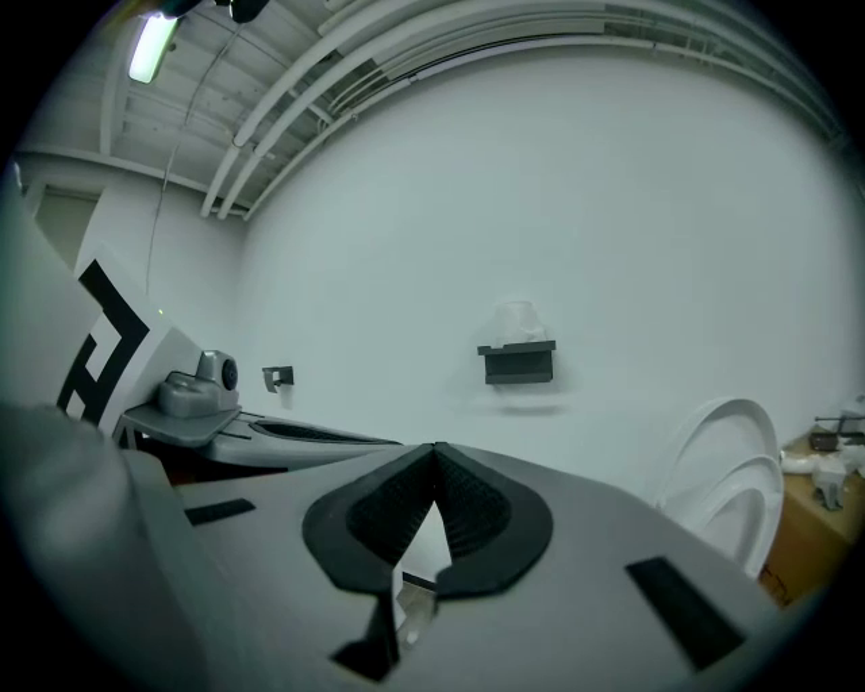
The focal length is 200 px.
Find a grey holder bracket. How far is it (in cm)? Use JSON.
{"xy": [515, 364], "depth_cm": 49.8}
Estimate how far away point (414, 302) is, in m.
0.631
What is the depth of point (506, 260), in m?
0.513
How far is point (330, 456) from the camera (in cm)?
8.2
